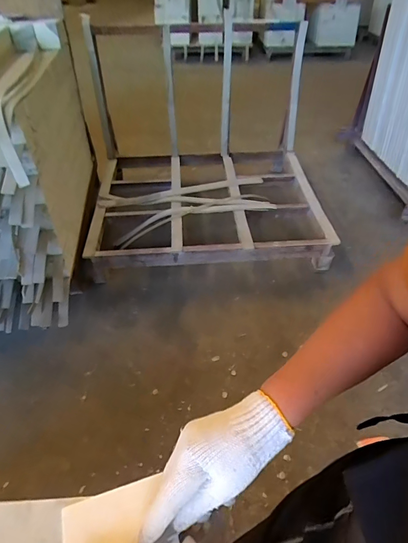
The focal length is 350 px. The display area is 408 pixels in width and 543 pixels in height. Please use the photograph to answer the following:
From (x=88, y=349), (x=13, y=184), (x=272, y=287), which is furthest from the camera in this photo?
(x=272, y=287)

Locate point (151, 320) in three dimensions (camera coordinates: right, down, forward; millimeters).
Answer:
(-237, 221, 1552)

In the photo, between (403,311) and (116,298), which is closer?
(403,311)

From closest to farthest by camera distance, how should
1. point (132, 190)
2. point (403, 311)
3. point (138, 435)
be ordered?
1. point (403, 311)
2. point (138, 435)
3. point (132, 190)

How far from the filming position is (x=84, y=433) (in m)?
1.165

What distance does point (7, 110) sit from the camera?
1068mm

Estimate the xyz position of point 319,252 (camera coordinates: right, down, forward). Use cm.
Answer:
(57.4, -9.3, 172.4)

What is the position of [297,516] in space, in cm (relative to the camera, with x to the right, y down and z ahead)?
(11.8, 30.8, 43.4)

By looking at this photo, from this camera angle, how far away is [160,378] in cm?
132.3

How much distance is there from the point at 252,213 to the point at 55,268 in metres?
1.049

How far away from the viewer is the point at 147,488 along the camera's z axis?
345 mm

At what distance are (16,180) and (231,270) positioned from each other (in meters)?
0.987

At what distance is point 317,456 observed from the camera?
113.8 cm

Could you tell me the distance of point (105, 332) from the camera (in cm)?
152.1

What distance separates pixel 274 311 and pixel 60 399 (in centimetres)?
90.9

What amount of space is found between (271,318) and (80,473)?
0.902 meters

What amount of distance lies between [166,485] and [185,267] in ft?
4.545

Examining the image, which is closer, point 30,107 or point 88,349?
point 30,107

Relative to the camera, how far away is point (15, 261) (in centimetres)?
116.2

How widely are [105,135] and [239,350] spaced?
157.5 cm

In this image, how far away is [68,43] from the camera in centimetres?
174.2

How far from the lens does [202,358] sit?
53.98 inches

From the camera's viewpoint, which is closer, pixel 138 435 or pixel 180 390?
pixel 138 435
